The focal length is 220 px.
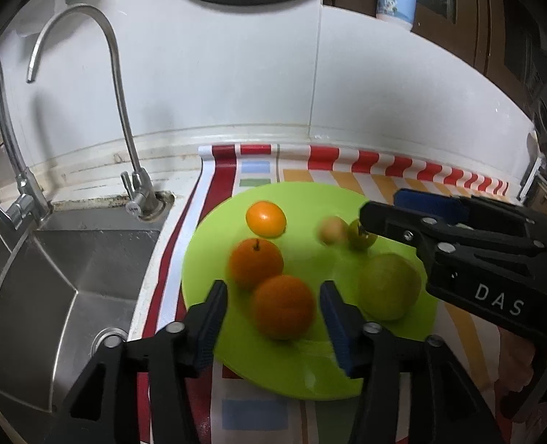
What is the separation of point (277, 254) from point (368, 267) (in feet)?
0.218

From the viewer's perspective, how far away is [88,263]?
204mm

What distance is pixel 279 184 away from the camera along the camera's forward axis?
0.826ft

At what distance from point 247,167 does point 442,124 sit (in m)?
0.350

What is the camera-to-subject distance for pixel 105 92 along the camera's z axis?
222 mm

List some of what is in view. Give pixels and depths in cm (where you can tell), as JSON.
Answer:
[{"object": "stemmed tangerine", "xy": [255, 262], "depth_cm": 14.8}, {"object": "round lime-green plastic plate", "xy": [313, 374], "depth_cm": 11.0}, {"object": "large round orange", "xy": [282, 307], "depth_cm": 11.7}, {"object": "steel sink", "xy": [58, 272]}]

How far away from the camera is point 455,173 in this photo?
31.7 cm

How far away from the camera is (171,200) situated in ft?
0.880

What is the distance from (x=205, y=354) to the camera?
7.2cm

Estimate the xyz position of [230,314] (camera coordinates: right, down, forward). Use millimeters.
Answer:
(-29, 63, 140)

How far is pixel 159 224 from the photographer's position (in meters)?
0.246

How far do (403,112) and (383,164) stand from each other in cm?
9.5

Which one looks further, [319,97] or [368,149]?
[368,149]

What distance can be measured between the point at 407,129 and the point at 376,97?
0.266 ft

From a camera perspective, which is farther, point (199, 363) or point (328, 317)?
point (328, 317)

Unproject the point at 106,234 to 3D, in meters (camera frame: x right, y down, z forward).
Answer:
(-0.222, 0.015, 0.236)

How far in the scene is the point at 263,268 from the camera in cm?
14.9
